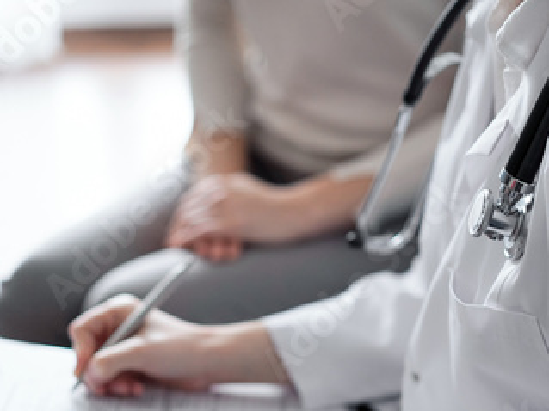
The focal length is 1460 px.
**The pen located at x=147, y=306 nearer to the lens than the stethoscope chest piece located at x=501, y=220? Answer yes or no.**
no

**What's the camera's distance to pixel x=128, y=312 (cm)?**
about 113.5 cm

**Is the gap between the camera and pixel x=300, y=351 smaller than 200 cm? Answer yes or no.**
yes

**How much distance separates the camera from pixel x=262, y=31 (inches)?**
about 54.2 in

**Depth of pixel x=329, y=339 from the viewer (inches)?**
about 44.3 in

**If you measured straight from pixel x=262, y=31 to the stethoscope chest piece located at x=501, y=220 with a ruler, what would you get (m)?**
about 0.552 m

